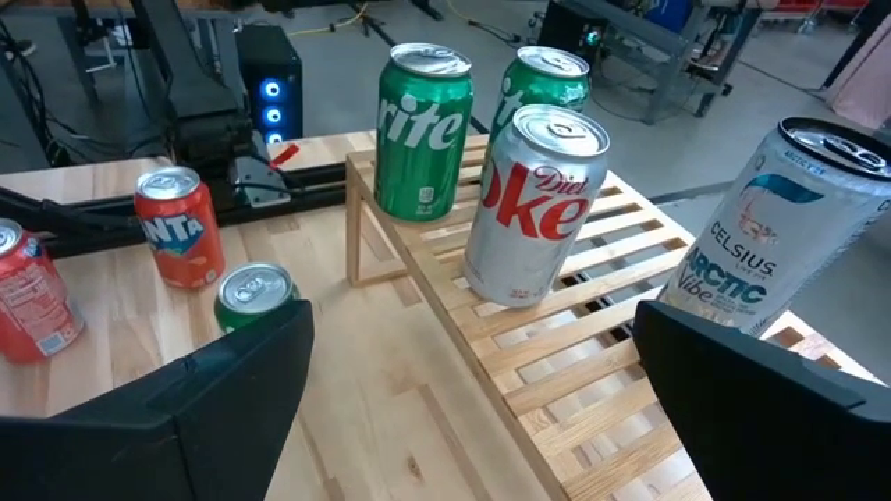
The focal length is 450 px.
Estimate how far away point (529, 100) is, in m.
0.323
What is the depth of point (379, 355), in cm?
46.3
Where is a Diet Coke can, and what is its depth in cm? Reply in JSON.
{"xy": [546, 169], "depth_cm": 23.2}
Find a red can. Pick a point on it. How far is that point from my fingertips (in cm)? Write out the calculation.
Where the fingertips would meet: pixel (486, 323), depth ≈ 10.9 cm
Red can: pixel (174, 206), depth ≈ 41.7 cm
Forward = object depth − fingertip depth = 41.7 − 10.9 = 30.8 cm
Right of the fingertips ≈ -25.9 cm
Down from the fingertips ≈ -5.5 cm
Total distance = √(forward² + right² + down²) = √(30.8² + (-25.9)² + (-5.5)²) = 40.6 cm
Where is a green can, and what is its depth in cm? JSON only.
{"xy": [425, 106], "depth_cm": 28.1}
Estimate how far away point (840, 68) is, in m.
3.856
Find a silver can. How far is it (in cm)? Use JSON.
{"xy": [805, 199], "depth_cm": 19.5}
